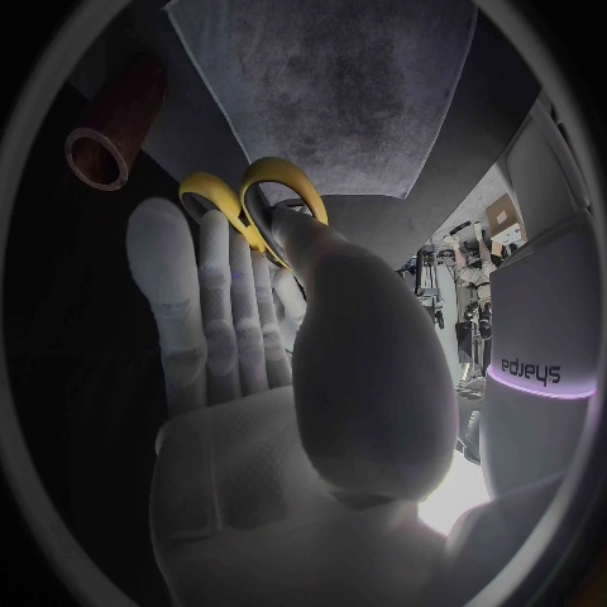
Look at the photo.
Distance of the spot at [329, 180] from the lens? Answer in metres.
It's roughly 0.276 m from the lens.
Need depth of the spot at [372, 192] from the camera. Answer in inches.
I'd estimate 11.6 in.
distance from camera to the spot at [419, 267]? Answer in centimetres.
The spot at [419, 267] sits about 72.9 cm away.
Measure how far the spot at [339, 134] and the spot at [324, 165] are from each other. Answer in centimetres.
I'd say 5.6 cm.
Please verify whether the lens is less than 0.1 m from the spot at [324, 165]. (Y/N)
N
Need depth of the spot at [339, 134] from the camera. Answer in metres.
0.192 m.
